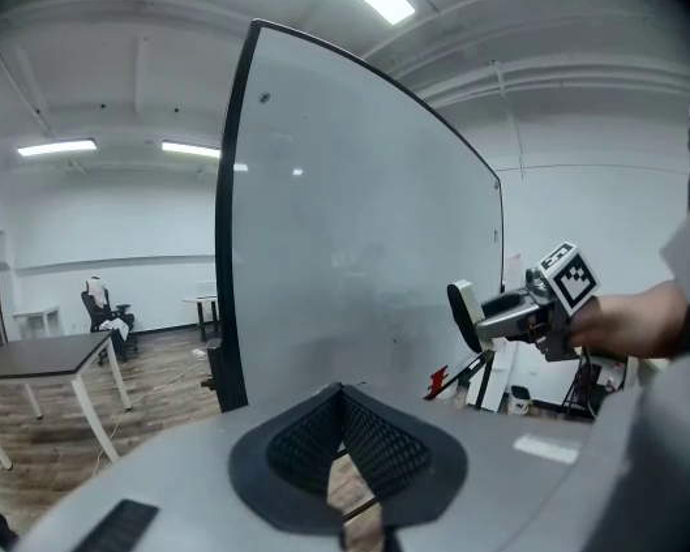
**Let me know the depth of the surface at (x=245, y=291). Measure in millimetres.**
246 millimetres from the camera.

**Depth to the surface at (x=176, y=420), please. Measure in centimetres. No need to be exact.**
Close to 106 centimetres.

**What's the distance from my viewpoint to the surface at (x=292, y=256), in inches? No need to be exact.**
Close to 11 inches.

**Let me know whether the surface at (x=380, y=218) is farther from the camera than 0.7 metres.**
no

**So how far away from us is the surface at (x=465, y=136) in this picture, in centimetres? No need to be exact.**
Depth: 172 centimetres.

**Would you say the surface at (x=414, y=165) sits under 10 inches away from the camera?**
no

